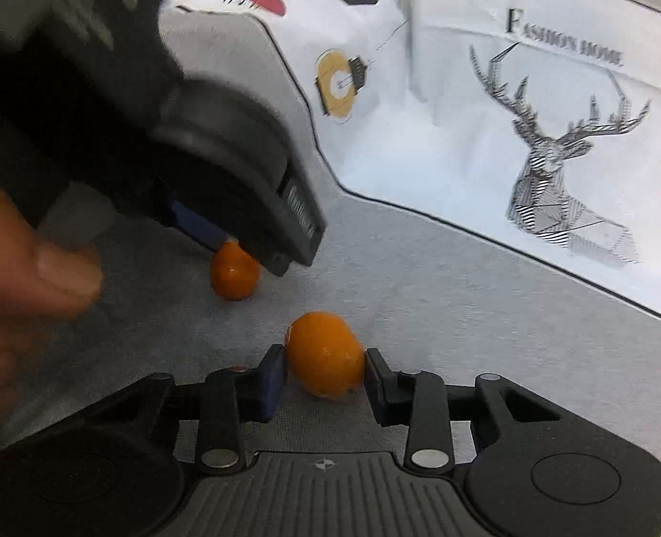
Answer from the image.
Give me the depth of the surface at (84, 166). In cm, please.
7.3
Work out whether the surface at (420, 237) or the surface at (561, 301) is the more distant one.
surface at (420, 237)
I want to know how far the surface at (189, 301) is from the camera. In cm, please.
22.1
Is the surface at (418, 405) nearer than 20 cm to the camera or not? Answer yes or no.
Yes.
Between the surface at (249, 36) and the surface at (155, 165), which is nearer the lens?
surface at (155, 165)
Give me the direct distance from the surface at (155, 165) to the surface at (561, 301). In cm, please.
23.8
